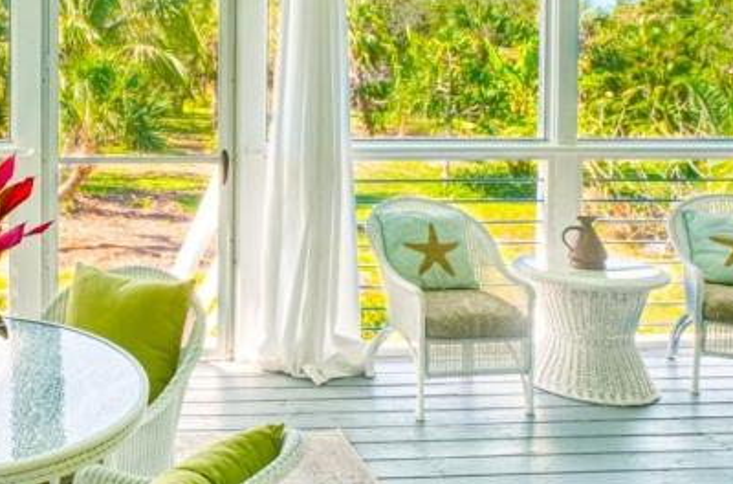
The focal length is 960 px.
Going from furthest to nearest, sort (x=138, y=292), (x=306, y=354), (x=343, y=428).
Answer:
(x=306, y=354) → (x=343, y=428) → (x=138, y=292)

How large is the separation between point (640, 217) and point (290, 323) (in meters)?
2.02

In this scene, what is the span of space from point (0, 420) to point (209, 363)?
9.53 ft

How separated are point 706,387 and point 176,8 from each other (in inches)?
120

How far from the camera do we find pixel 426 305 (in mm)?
4029

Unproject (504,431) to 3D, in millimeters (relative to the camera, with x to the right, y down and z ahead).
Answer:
(541, 759, 3925)

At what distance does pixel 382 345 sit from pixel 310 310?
0.48 m

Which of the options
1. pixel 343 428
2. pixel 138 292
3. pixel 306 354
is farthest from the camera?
pixel 306 354

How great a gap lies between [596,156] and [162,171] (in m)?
2.22

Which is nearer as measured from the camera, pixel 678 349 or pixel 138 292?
pixel 138 292

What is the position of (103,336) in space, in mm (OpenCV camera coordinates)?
(-693, 249, 2455)

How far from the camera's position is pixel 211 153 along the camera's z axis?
15.5 ft

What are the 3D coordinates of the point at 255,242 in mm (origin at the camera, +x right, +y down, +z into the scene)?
(-554, 4, 4729)

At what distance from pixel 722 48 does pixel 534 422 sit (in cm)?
240

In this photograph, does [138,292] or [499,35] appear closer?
[138,292]

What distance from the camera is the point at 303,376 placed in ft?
15.0

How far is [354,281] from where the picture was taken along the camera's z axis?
471 cm

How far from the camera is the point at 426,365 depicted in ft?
13.2

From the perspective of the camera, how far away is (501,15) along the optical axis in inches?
198

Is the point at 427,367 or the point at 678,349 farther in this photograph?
the point at 678,349

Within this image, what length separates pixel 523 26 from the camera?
508 cm

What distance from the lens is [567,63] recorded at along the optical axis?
5048mm

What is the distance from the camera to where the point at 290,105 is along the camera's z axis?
14.9ft
